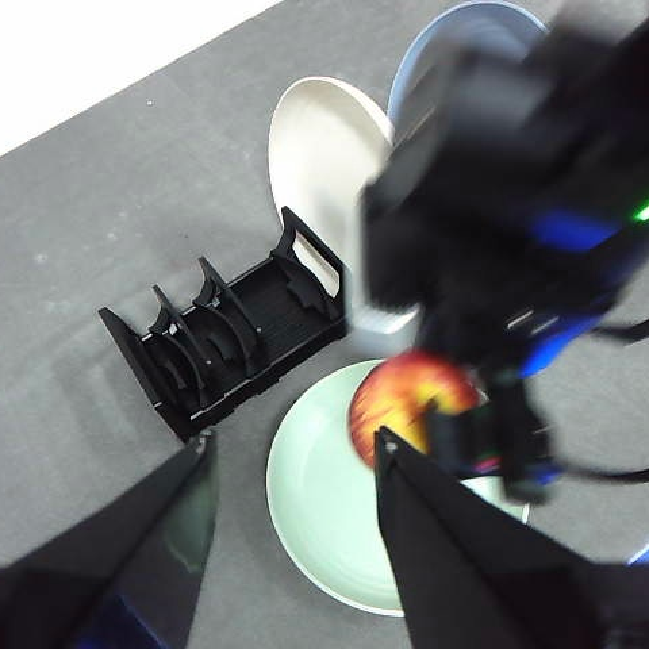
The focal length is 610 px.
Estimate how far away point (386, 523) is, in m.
0.119
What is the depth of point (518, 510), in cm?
47.1
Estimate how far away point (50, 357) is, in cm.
61.9
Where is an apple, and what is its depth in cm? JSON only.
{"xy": [414, 381], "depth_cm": 29.3}
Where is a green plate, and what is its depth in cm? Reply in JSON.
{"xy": [321, 492], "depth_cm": 50.2}
